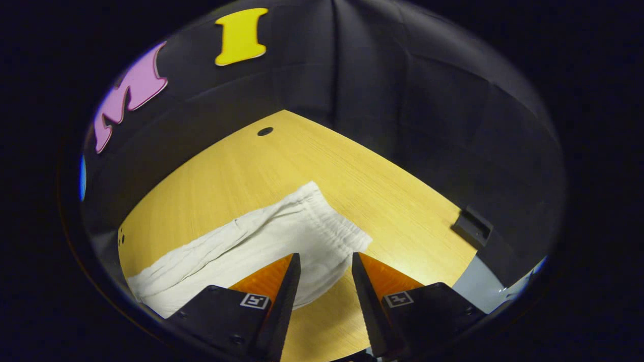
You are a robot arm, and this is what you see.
### From the camera, how far is the table located at (392,202), in mm? Return JSON.
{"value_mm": 235}

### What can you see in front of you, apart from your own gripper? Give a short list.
White cloth, wooden tabletop, black backdrop, pink and yellow letters

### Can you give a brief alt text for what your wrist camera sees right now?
Gripper over pale fabric on a wooden surface

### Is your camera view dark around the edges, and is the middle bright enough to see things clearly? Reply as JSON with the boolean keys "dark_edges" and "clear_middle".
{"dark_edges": true, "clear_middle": true}

